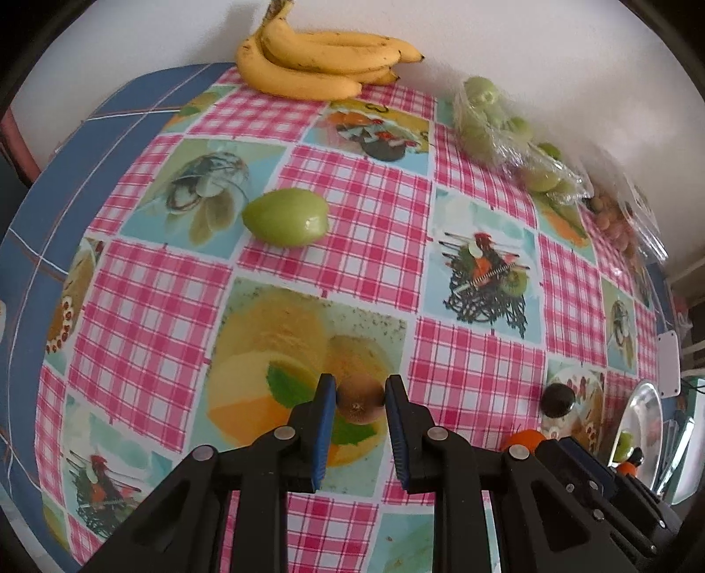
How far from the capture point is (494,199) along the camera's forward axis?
22.2 cm

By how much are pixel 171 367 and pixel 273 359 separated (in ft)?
0.22

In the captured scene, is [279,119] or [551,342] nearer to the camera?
[551,342]

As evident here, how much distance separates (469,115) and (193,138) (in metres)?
0.26

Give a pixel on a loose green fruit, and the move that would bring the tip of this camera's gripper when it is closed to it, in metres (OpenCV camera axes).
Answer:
[287, 216], offset (-0.040, -0.087, 0.013)

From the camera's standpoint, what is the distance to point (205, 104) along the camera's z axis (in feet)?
0.68

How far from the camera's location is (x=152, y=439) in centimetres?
11.7

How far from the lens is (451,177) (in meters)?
0.22

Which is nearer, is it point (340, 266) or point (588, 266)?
point (340, 266)

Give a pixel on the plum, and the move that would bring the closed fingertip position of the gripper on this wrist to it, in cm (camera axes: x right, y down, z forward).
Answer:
(558,399), offset (15.1, 3.3, 2.4)

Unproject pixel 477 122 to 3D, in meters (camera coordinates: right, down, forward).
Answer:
(0.111, -0.173, 0.187)

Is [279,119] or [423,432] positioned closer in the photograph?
[423,432]

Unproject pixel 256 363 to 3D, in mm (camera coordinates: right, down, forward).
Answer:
(-58, 31, 147)

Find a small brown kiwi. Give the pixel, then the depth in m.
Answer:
[359, 403], 0.116 m

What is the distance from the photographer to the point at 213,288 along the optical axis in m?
0.15

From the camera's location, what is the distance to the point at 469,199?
0.703 ft

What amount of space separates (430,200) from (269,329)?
160 millimetres

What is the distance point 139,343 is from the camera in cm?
13.3

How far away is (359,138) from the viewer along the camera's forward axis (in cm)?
21.4

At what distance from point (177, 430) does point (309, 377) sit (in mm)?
90
